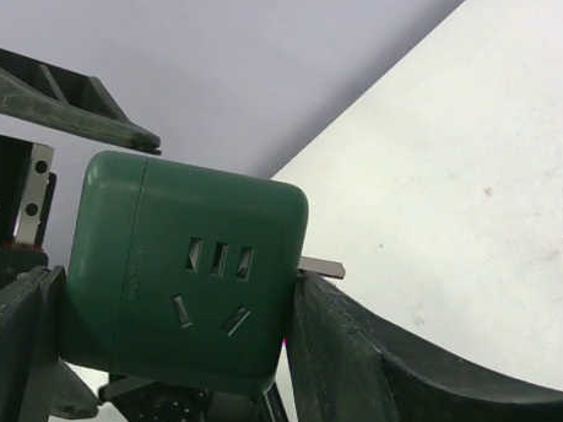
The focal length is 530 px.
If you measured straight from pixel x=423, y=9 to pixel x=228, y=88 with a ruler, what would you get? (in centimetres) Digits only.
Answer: 23.8
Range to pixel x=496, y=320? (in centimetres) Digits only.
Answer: 40.3
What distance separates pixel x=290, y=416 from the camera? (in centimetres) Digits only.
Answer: 46.4
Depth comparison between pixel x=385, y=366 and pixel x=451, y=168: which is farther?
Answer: pixel x=451, y=168
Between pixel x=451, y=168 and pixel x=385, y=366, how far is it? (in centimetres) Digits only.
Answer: 44.5
